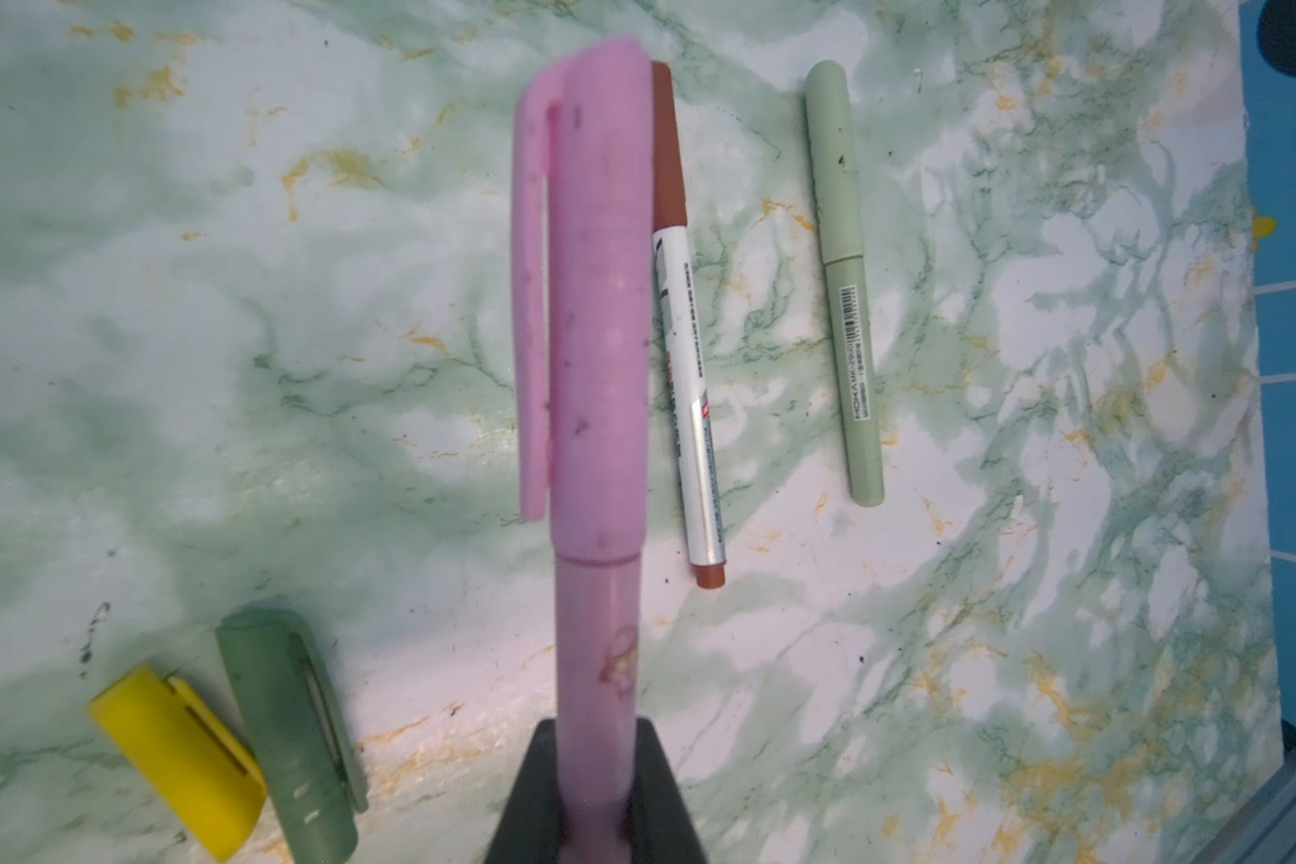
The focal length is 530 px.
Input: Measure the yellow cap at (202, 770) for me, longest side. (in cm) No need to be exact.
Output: 4
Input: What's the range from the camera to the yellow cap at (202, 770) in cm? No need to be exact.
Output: 11
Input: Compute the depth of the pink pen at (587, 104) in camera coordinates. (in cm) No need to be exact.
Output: 6
